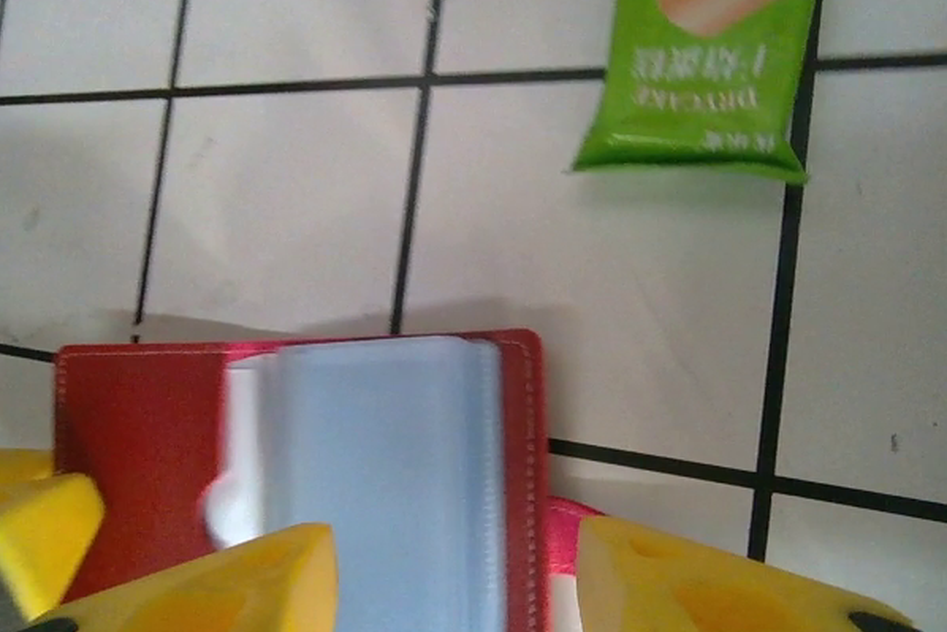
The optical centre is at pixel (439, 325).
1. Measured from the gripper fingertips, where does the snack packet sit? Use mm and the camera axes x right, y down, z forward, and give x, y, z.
[61, -107, 50]
